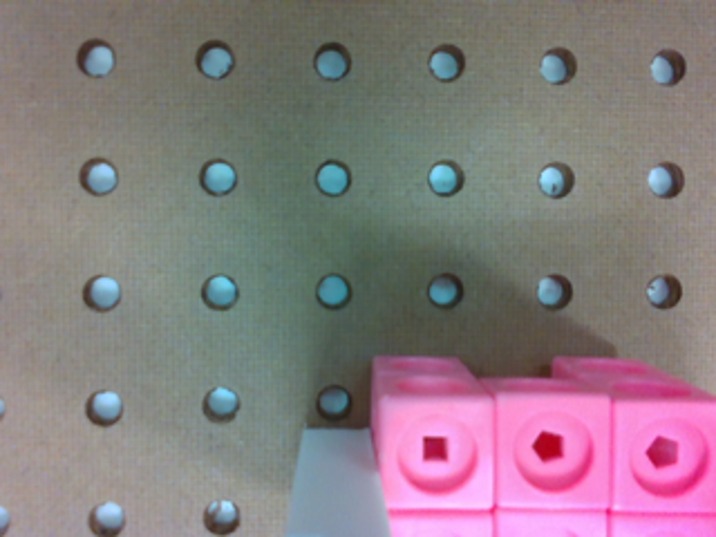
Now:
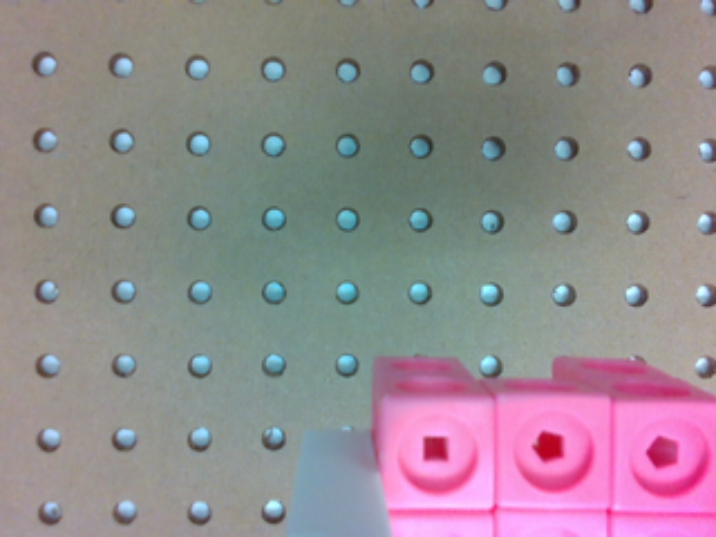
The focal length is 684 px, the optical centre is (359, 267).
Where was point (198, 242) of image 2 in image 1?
[98, 215]
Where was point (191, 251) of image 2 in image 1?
[87, 229]
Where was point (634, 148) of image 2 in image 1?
out of view
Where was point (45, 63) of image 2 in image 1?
out of view
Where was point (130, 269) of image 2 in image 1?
out of view
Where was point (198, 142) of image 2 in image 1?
[97, 57]
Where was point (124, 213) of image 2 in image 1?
out of view
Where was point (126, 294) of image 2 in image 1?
out of view
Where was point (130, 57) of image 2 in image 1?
out of view
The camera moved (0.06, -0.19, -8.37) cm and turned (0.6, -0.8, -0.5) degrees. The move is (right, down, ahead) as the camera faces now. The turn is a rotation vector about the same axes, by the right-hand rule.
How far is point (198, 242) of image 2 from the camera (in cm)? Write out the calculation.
Same point in image 1: (98, 215)
Lens distortion: small
Corrected for the turn = (98, 215) rotated by (-0.6, 0.8, 0.5) degrees = (110, 220)
Parallax in x = 110 − 198 = -88 px
Pixels from centre = 110 − 359 = -249 px
Depth = (focal length × move right − pixels from centre × move ahead) ÷ parallax = (684 × 0.06 − (-249) × (-8.37)) ÷ (-88) = (41.04 − 2084.13) ÷ (-88) = -2043.09 ÷ (-88) = 23.2 cm
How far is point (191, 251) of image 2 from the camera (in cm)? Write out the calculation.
Same point in image 1: (87, 229)
Lens distortion: small
Corrected for the turn = (87, 229) rotated by (-0.6, 0.8, 0.5) degrees = (98, 234)
Parallax in x = 98 − 191 = -93 px
Pixels from centre = 98 − 359 = -261 px
Depth = (focal length × move right − pixels from centre × move ahead) ÷ parallax = (684 × 0.06 − (-261) × (-8.37)) ÷ (-93) = (41.04 − 2184.57) ÷ (-93) = -2143.53 ÷ (-93) = 23.0 cm
